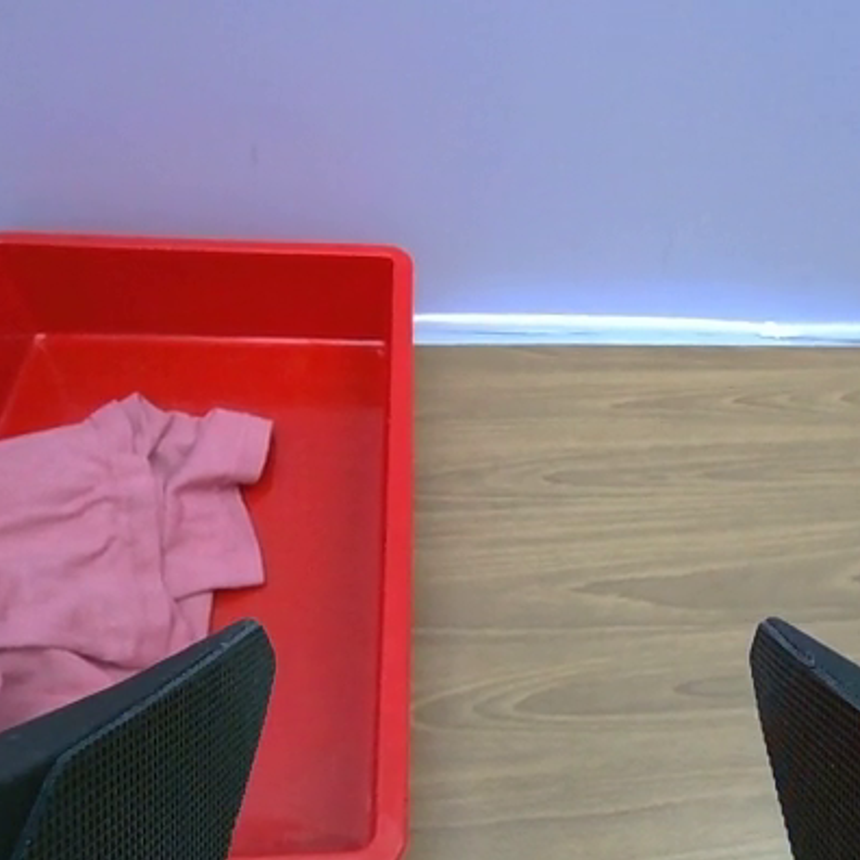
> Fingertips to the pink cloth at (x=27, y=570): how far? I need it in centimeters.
38.5 cm.
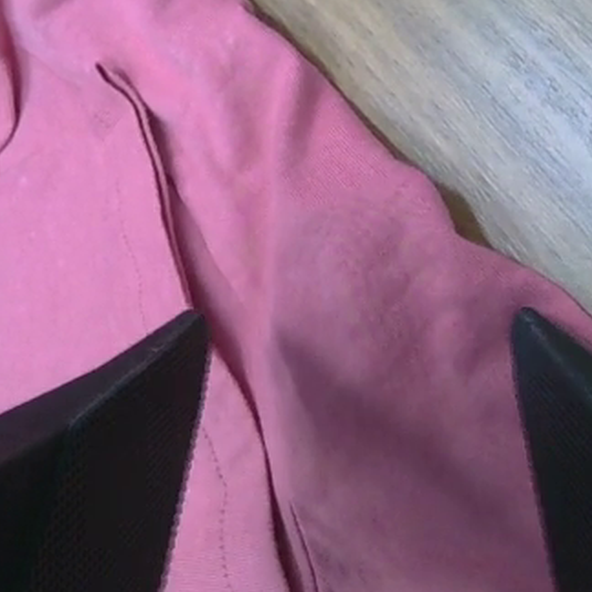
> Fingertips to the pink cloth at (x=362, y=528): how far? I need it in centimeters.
4.8 cm.
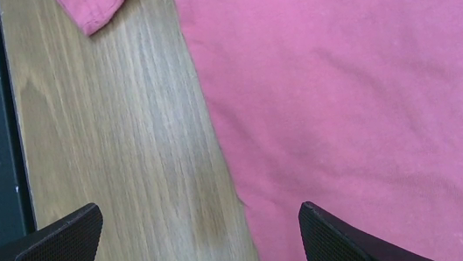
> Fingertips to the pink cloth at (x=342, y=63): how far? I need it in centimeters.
14.4 cm.
